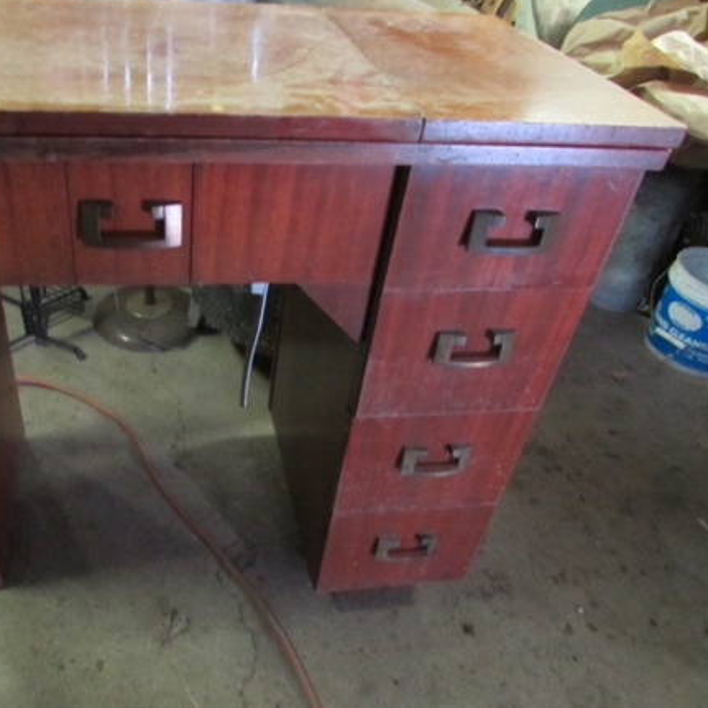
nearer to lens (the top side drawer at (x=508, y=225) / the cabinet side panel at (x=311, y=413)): the top side drawer
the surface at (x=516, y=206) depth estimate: 85.6cm
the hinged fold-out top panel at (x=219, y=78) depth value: 84.7cm
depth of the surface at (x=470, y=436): 103.4cm
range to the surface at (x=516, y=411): 101.9cm
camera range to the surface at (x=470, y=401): 100.2cm
